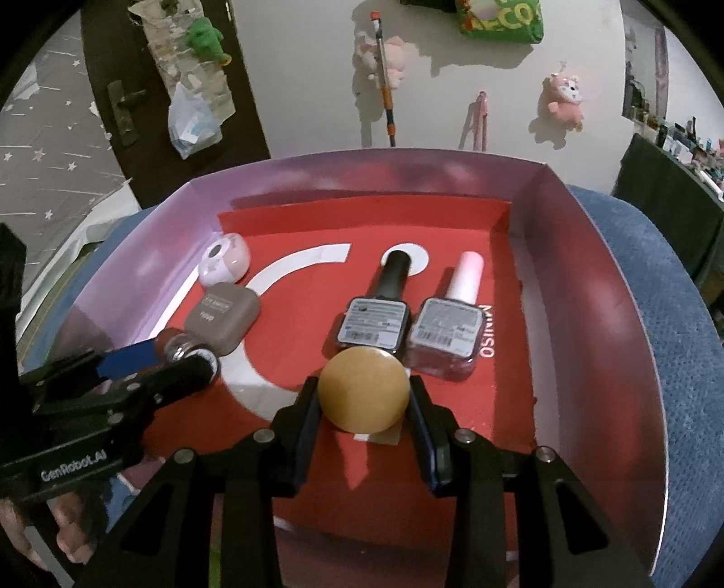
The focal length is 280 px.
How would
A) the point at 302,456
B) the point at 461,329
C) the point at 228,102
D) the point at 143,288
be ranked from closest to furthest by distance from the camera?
the point at 302,456
the point at 461,329
the point at 143,288
the point at 228,102

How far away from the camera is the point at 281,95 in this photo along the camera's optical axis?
98.5 cm

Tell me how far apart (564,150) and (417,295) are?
131.0 cm

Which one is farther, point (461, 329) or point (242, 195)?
point (242, 195)

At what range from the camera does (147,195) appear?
639 mm

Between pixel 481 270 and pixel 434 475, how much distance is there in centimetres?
12.3

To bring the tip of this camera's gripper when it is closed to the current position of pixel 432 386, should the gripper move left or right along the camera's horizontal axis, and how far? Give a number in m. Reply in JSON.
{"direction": "right", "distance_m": 0.033}

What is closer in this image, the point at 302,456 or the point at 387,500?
the point at 302,456

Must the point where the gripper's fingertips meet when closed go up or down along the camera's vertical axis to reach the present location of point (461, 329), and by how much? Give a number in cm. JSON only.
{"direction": "up", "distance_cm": 2.9}

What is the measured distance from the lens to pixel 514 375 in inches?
4.86

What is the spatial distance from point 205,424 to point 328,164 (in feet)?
0.634

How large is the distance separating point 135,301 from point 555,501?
0.290 meters

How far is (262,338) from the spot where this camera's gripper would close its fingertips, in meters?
0.076

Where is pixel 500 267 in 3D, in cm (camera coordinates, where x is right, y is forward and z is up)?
(9.2, 16.7, 3.1)

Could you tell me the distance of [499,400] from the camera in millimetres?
118

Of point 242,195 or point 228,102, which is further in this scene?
point 228,102

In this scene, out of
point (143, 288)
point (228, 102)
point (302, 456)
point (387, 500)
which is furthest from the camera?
point (228, 102)

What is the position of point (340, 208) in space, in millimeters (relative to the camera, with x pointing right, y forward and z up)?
(-18, 204, 82)

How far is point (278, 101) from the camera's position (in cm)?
101.1

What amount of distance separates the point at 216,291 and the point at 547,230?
223 millimetres

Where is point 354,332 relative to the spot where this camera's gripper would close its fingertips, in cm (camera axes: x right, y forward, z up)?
(-0.5, 0.6, 2.8)

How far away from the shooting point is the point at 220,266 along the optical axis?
183 millimetres

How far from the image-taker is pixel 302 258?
207mm

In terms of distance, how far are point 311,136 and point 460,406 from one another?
142.3 centimetres

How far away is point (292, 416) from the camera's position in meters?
0.090

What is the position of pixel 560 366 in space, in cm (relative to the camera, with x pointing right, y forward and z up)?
(10.1, 11.4, -2.7)

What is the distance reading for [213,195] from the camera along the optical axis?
0.225 metres
